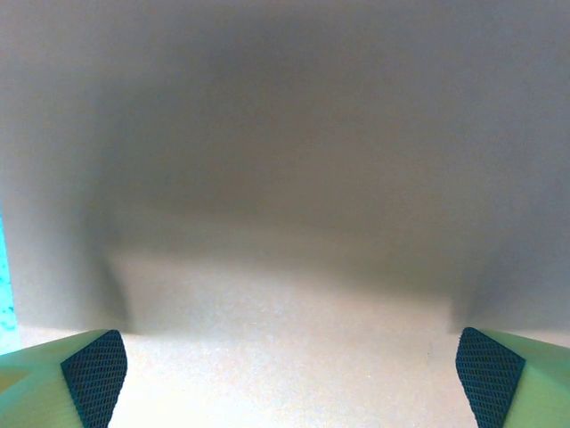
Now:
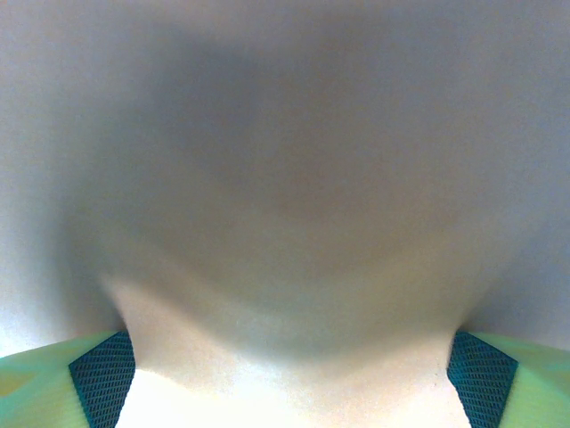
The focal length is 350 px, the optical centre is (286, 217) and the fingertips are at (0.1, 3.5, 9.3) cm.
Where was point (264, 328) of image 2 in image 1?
[268, 303]
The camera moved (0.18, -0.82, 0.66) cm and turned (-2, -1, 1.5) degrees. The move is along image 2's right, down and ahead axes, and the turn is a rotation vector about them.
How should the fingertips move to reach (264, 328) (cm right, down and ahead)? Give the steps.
Same point in image 1: (268, 303)
Lens distortion: small
Without the rotation = (268, 303) rotated by (2, 1, -1.5) degrees = (276, 290)
Disparity in y = 290 - 328 = -38 px
Pixels from centre = 290 - 217 = 73 px
Depth = (focal length × move down - pixels from centre × move ahead) / disparity = (350 × (-0.82) - 73 × 0.66) / (-38) = (-287 - 48.18) / (-38) = -335.18 / (-38) = 8.8 cm
Right of the camera = (x - centre x) × depth / focal length = (264 - 286) × 8.8 / 350 = -0.6 cm
Down from the camera = (y - centre y) × depth / focal length = (328 - 217) × 8.8 / 350 = 2.8 cm
Offset = (right, down, depth) - fingertips = (-0.6, 2.8, 8.8) - (0.1, 3.5, 9.3) = (-0.7, -0.7, -0.5) cm
Would closing now pinch that exact spot? yes
